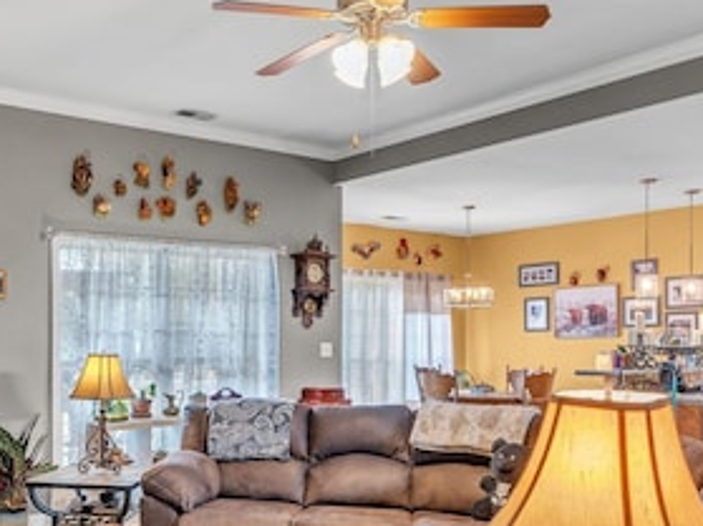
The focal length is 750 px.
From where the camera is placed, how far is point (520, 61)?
438 cm

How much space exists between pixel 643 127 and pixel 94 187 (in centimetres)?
344

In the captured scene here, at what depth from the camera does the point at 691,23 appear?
3974 millimetres

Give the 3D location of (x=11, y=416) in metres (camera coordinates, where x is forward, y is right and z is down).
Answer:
(4.38, -2.12, 0.96)

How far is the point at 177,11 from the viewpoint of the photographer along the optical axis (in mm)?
3544

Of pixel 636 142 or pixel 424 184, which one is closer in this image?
pixel 636 142

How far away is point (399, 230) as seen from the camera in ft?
30.4

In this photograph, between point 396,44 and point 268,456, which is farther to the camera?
point 268,456

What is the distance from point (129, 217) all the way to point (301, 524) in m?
2.61

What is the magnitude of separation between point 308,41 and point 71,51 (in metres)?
1.25

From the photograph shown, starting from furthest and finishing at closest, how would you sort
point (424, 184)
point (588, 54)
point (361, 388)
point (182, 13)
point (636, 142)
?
point (361, 388)
point (424, 184)
point (636, 142)
point (588, 54)
point (182, 13)

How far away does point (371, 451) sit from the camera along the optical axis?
159 inches

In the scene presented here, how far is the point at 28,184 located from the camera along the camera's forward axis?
15.1 ft

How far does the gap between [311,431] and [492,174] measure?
9.70ft

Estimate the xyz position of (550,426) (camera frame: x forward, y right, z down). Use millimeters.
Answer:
(1189, 298, 257)

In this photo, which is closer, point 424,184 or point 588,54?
point 588,54

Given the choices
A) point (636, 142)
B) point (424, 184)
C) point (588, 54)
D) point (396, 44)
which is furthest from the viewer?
point (424, 184)

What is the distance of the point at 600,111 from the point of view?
15.1 ft

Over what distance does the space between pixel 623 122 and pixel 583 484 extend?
398cm

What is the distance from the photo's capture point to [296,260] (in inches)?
232

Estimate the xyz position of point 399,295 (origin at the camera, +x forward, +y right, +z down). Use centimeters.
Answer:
(895, 51, 42)

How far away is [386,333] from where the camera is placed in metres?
8.74

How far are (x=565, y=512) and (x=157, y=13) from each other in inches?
123
